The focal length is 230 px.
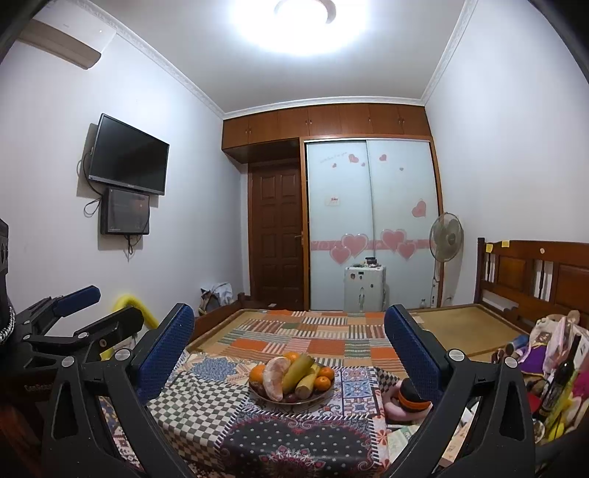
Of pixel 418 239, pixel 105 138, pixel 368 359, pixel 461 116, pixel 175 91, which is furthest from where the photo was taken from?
pixel 418 239

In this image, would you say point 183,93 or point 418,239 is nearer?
point 183,93

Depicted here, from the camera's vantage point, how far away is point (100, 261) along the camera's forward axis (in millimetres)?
1067

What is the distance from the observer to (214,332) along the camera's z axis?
122.5cm

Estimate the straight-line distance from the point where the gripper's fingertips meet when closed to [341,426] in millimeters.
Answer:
361

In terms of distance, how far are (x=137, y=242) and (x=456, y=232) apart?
2.560 m

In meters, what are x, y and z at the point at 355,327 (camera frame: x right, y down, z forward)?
(0.407, 0.497, 1.271)

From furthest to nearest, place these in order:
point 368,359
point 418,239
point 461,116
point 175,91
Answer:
point 418,239 → point 175,91 → point 461,116 → point 368,359

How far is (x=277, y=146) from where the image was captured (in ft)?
8.730

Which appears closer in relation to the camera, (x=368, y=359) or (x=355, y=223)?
(x=368, y=359)

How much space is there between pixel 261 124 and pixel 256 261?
1.872 m

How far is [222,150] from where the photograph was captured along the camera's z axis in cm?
266.7

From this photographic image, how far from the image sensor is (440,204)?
2052 mm

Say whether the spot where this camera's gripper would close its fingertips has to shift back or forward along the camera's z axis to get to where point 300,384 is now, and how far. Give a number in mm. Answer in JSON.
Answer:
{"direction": "forward", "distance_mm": 278}

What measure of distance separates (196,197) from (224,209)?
62.2 cm

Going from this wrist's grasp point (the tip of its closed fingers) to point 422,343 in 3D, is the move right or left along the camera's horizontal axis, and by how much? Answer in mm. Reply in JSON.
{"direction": "right", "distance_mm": 58}

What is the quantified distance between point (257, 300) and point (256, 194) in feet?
5.076

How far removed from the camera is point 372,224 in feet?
7.452

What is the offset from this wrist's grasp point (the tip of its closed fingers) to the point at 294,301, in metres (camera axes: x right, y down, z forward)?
(0.098, 0.748, 2.945)

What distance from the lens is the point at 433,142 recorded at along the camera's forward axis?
6.663 ft

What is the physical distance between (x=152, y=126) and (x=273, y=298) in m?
2.603

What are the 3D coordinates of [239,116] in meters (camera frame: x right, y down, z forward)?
(-0.619, -1.659, 2.561)

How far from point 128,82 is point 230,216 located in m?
2.123

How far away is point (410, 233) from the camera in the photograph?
215.8cm

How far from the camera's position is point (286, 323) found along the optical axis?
1.399m

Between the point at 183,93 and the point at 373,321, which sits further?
the point at 183,93

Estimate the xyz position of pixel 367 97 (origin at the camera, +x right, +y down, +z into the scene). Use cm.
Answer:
(95.0, -173.4, 216.6)
